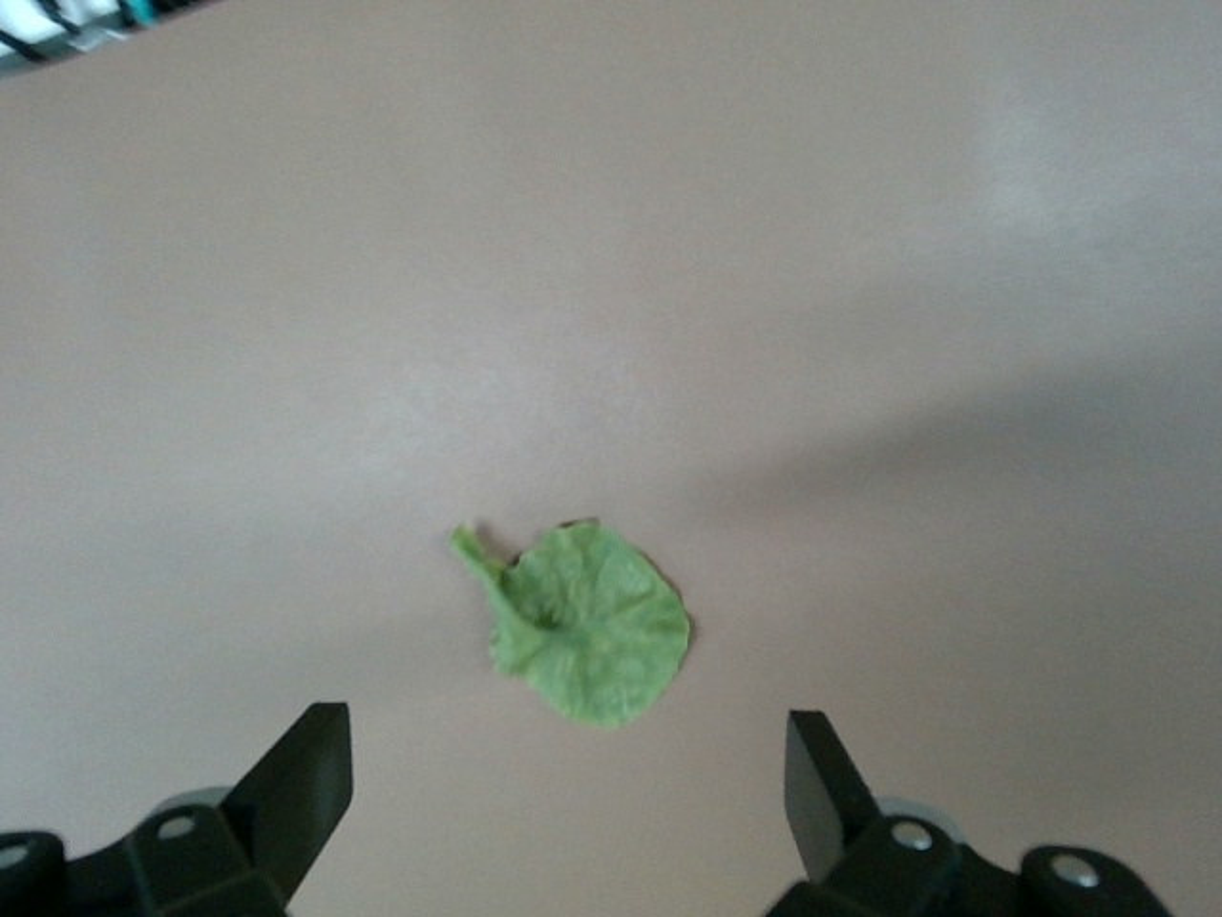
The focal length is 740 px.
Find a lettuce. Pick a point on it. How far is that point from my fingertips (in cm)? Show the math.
Where the fingertips would meet: pixel (570, 746), depth: about 16.4 cm
Lettuce: pixel (587, 623), depth: about 41.0 cm
Ahead = object depth - fingertip depth = 41.0 - 16.4 = 24.6 cm
Right of the fingertips: about -0.6 cm
Down from the fingertips: about 2.5 cm
Distance = sqrt(ahead^2 + right^2 + down^2) = sqrt(24.6^2 + (-0.6)^2 + 2.5^2) = 24.7 cm
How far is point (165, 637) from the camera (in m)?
0.45
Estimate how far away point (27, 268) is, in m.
0.43
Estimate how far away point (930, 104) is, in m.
0.36
